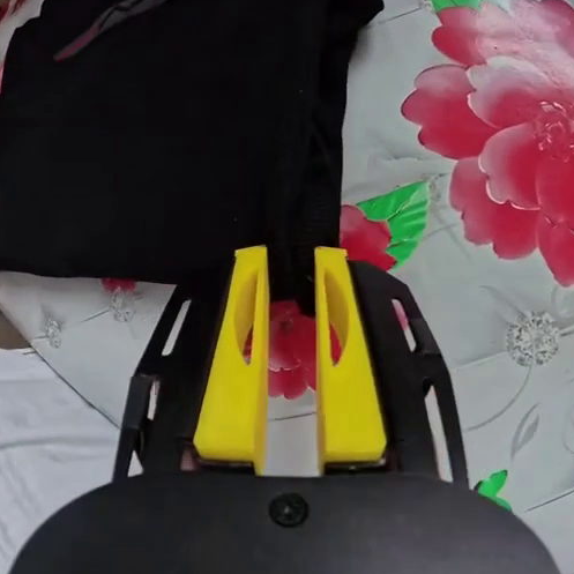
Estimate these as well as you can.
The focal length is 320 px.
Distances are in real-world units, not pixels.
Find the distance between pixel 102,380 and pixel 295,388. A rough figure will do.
Looks like 0.18 metres.

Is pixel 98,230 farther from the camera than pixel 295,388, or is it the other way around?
Pixel 98,230, I'd say.

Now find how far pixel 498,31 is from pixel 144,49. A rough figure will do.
My estimate is 0.28 metres.

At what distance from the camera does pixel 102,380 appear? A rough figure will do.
Looks like 0.25 metres.

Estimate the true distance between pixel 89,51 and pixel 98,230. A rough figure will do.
Roughly 0.21 metres.

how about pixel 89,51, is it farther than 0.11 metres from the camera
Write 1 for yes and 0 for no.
1

